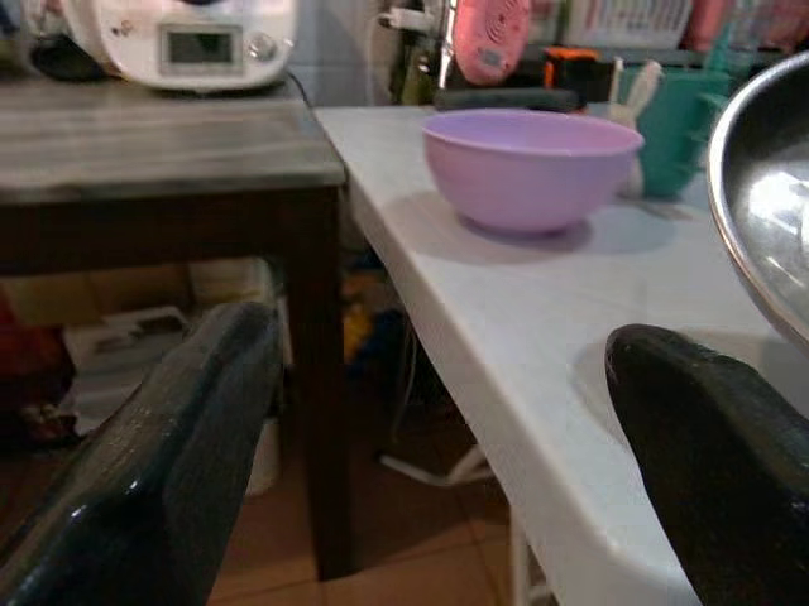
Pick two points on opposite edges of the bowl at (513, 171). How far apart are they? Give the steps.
True size ≈ 11.9 cm
Opposite edges: (432, 171), (628, 171)
Apparent size = 628 - 432 = 196 px
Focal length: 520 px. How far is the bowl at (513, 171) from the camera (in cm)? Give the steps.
Depth = focal length × true size / apparent size = 520 × 11.9 / 196 = 31.6 cm
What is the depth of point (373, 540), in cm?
90.9
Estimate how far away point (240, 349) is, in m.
0.079
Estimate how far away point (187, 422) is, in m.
0.062
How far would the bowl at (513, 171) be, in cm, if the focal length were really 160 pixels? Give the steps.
Depth = focal length × true size / apparent size = 160 × 11.9 / 196 = 9.7 cm
